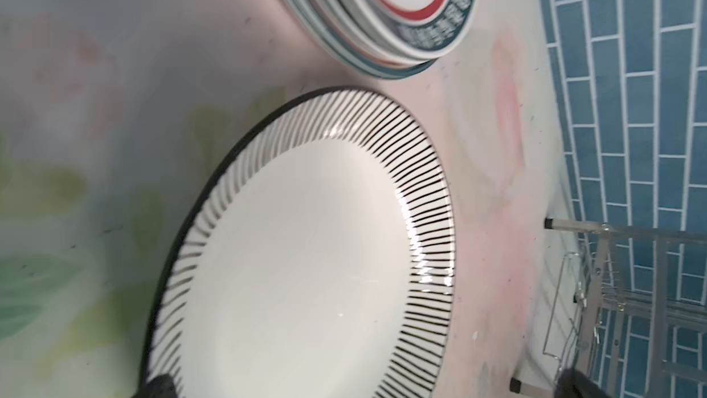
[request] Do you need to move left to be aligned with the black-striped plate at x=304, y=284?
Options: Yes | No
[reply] Yes
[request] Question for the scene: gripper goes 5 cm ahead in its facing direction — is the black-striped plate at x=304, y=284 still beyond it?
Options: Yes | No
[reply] Yes
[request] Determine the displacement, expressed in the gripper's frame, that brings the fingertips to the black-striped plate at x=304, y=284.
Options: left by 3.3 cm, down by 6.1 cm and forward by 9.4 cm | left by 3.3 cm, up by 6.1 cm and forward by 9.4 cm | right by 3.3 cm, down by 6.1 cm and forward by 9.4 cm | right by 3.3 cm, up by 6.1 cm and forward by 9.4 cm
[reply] left by 3.3 cm, down by 6.1 cm and forward by 9.4 cm
